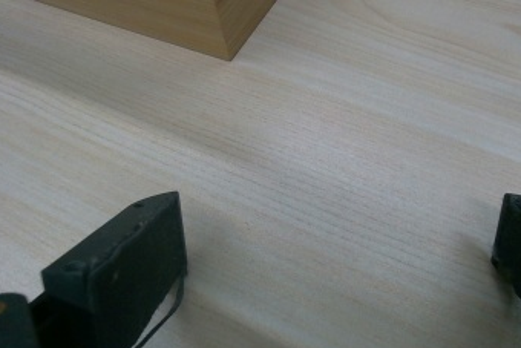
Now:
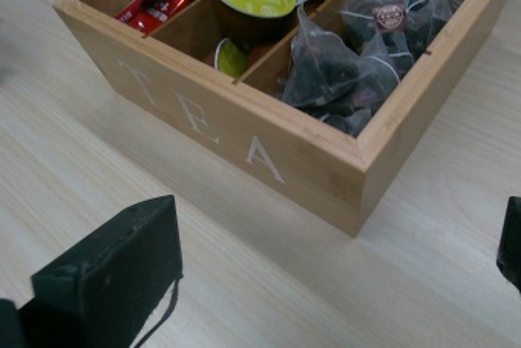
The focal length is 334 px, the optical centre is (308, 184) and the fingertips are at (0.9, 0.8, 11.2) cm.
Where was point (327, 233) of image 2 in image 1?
[188, 61]
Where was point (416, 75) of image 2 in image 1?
out of view
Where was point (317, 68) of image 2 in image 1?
out of view
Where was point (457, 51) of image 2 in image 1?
out of view
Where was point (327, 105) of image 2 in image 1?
out of view
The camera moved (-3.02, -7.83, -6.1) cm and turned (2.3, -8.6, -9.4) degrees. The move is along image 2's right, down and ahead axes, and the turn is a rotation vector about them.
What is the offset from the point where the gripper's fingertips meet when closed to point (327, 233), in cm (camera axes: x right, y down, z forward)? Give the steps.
In image 1: (188, 61)
Lens distortion: small
With the camera's turn undone = (188, 61) rotated by (-2.3, 8.6, 9.4) degrees = (262, 67)
Parallax in y = 67 − 233 = -166 px
Pixels from centre = 67 − 184 = -117 px
Depth = (focal length × move down − pixels from centre × move ahead) / parallax = (334 × (-7.83) − (-117) × (-6.1)) / (-166) = (-2615.22 − 713.7) / (-166) = -3328.92 / (-166) = 20.1 cm
Right of the camera = (x − centre x) × depth / focal length = (327 − 308) × 20.1 / 334 = 1.1 cm
Down from the camera = (y − centre y) × depth / focal length = (233 − 184) × 20.1 / 334 = 2.9 cm
Offset = (right, down, depth) − fingertips = (1.1, 2.9, 20.1) − (0.9, 0.8, 11.2) = (0.2, 2.1, 8.9) cm
Between the fingers? no
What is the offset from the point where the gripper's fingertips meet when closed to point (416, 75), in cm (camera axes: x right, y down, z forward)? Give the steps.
In image 1: out of view, so can't triangulate
Depth by eye ≈ 16.0 cm
Right of the camera = (x − centre x) × depth / focal length = (416 − 308) × 16.0 / 334 = 5.2 cm
Down from the camera = (y − centre y) × depth / focal length = (75 − 184) × 16.0 / 334 = -5.2 cm
Offset = (right, down, depth) − fingertips = (5.2, -5.2, 16.0) − (0.9, 0.8, 11.2) = (4.3, -6.0, 4.8) cm
Between the fingers? no
